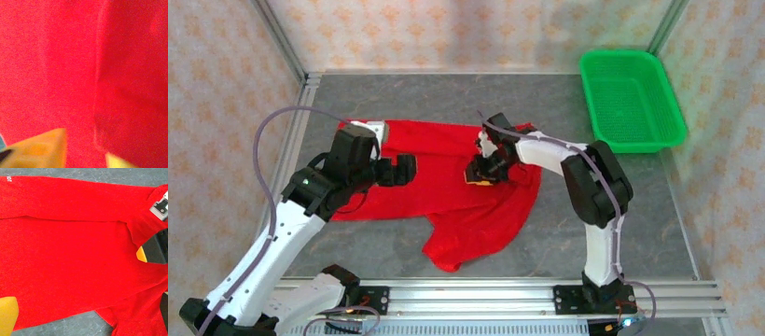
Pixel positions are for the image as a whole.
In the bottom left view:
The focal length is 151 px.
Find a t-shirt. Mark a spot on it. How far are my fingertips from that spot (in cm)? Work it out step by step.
Where the fingertips would meet: pixel (88, 300), depth ≈ 9.4 cm
T-shirt: pixel (61, 267), depth ≈ 31.7 cm
Forward = object depth − fingertip depth = 31.7 − 9.4 = 22.3 cm
Right of the fingertips ≈ -5.3 cm
Down from the fingertips ≈ 1.3 cm
Total distance = √(forward² + right² + down²) = √(22.3² + (-5.3)² + 1.3²) = 23.0 cm
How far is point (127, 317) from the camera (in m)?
0.309
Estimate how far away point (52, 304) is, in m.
0.294
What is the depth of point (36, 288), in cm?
29.6
